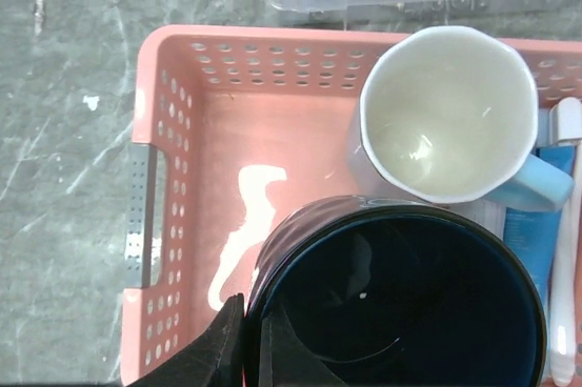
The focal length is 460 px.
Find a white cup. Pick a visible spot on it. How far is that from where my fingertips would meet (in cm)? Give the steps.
Where the fingertips would meet: at (254, 307), depth ≈ 14.9 cm
White cup: at (442, 136), depth ≈ 28.7 cm
Forward = object depth - fingertip depth = 28.7 - 14.9 = 13.8 cm
Right of the fingertips ≈ 11.3 cm
Down from the fingertips ≈ -9.1 cm
Straight-line distance = √(forward² + right² + down²) = √(13.8² + 11.3² + (-9.1)²) = 20.0 cm
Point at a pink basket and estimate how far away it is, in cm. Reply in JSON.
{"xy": [249, 89], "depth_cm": 31.5}
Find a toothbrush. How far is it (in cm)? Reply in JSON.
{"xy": [563, 323], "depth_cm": 29.6}
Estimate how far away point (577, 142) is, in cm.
28.6
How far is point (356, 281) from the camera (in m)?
0.201
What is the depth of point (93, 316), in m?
0.338
